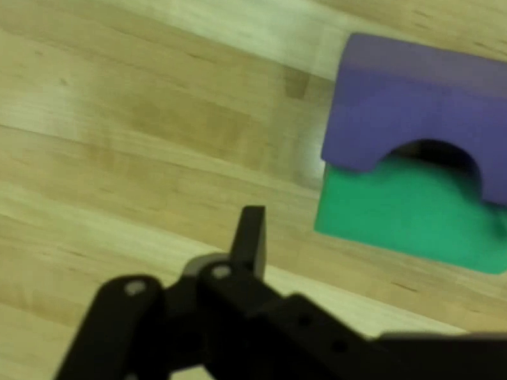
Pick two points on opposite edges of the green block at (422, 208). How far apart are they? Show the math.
True size ≈ 3.4 cm
Opposite edges: (411, 255), (433, 164)
Size in the image = √((433 − 411)² + (255 − 164)²) = 94 px
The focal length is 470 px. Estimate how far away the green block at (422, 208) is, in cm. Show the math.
Depth = focal length × true size / size in the image = 470 × 3.4 / 94 = 17.0 cm
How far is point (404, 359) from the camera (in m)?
0.085
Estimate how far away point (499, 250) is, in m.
0.167
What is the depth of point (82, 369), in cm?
8.2
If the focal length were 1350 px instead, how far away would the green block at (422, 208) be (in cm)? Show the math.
Depth = focal length × true size / size in the image = 1350 × 3.4 / 94 = 48.8 cm
